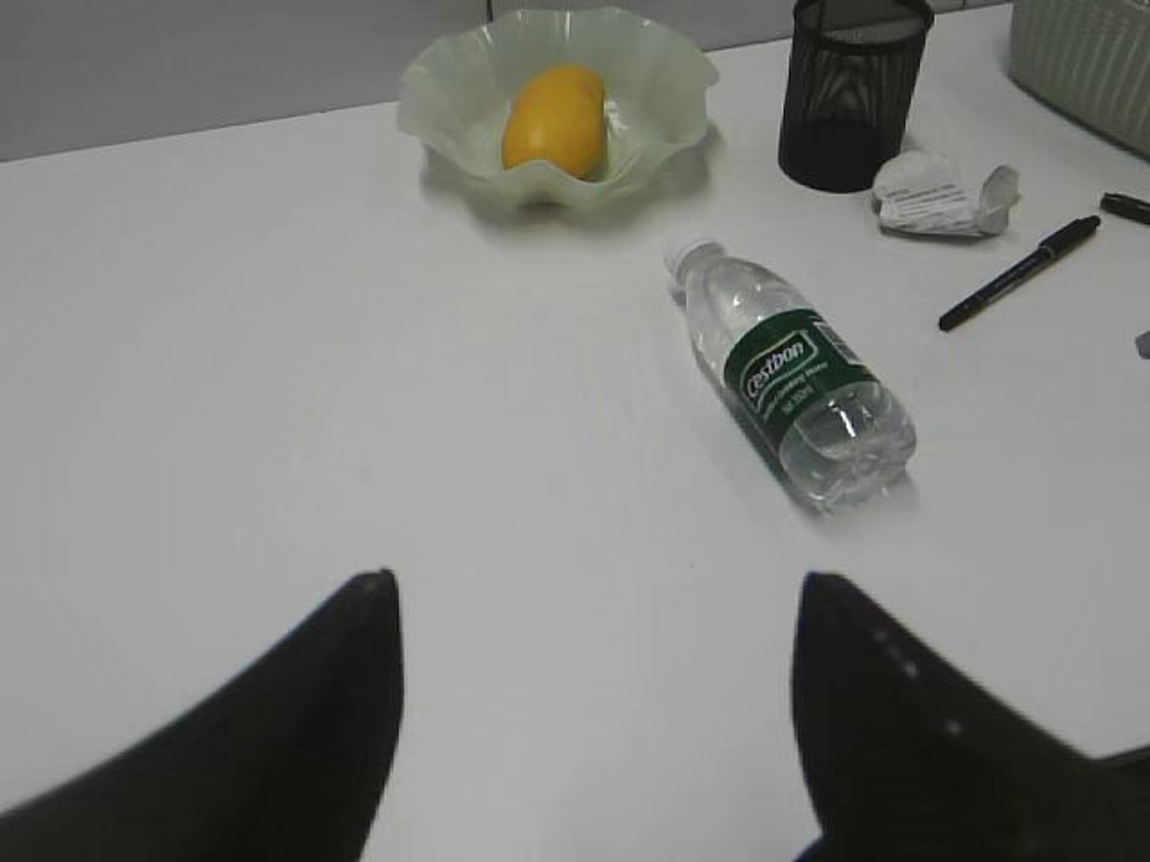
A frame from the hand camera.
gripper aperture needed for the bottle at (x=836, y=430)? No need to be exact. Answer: 6 cm
